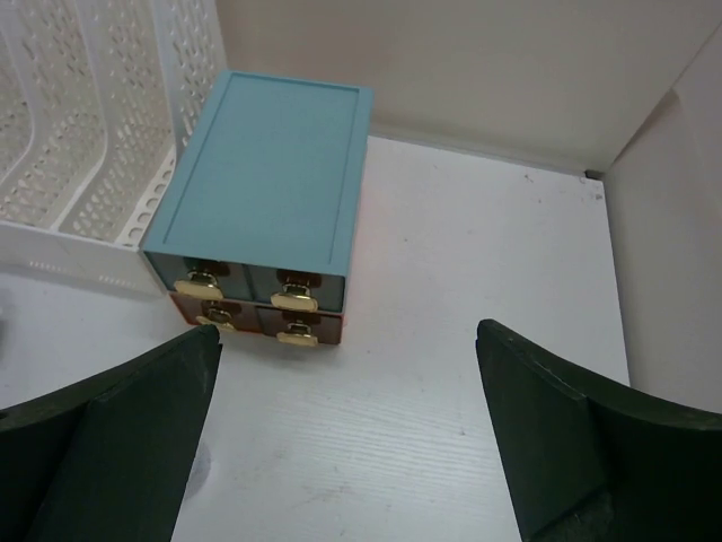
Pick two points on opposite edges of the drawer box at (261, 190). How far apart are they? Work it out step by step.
True size: about 16.0 cm
Opposite edges: (173, 178), (356, 203)
Size in pixels = sqrt((356 - 173)^2 + (203 - 178)^2) = 185 px
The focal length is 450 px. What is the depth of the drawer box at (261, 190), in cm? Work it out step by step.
Distance = focal length * true size / size in pixels = 450 * 16.0 / 185 = 38.9 cm
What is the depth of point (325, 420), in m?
0.43
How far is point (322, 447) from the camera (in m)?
0.42
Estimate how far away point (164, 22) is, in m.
0.39
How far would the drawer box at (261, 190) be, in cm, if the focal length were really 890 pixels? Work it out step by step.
Distance = focal length * true size / size in pixels = 890 * 16.0 / 185 = 77.0 cm
